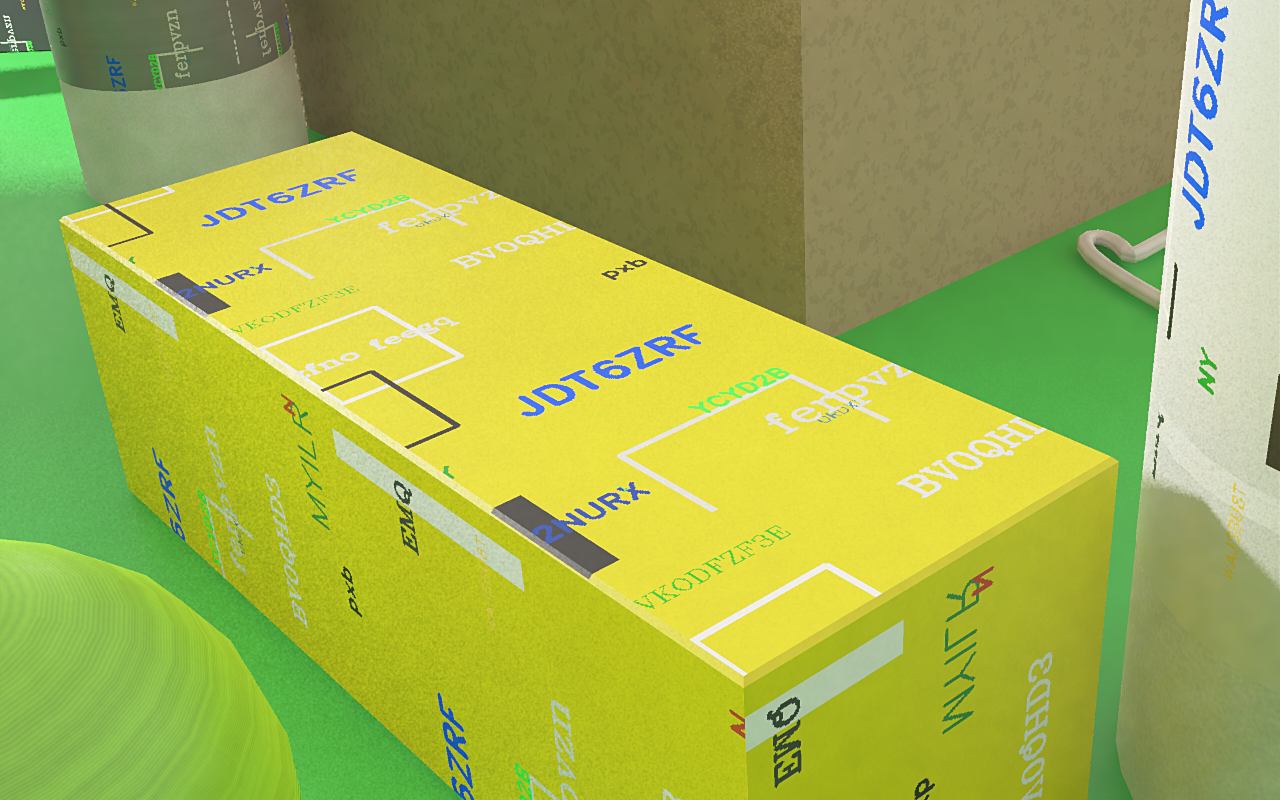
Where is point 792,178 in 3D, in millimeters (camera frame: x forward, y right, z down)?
(374, 36, -53)

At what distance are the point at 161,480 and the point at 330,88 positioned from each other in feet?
0.824

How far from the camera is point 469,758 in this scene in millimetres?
249

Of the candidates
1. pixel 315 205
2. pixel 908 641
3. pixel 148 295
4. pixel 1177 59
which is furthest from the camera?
pixel 1177 59

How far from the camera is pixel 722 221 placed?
0.401 m

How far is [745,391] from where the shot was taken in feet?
0.776

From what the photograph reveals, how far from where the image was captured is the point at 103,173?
50.8 centimetres

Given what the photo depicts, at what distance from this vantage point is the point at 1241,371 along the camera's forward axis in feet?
0.649

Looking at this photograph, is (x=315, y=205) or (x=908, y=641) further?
(x=315, y=205)

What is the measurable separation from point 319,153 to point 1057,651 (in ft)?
0.656

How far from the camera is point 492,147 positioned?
18.75 inches

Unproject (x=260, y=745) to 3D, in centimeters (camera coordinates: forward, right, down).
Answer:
(19.3, -4.7, 4.2)

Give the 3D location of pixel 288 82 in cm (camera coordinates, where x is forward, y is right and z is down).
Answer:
(51.9, -11.6, -10.5)

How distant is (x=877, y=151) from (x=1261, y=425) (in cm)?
19.9

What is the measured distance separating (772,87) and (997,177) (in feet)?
0.271

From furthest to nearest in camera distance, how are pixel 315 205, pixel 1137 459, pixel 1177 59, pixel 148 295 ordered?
1. pixel 1177 59
2. pixel 1137 459
3. pixel 315 205
4. pixel 148 295

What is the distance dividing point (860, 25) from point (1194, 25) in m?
0.172

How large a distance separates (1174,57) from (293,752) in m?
0.322

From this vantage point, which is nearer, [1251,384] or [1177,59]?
[1251,384]

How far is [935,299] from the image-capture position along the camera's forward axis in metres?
0.413

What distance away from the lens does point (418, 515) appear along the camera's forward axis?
0.759ft

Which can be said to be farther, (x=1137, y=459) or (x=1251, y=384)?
(x=1137, y=459)

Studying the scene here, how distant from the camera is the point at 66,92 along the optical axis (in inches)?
19.84
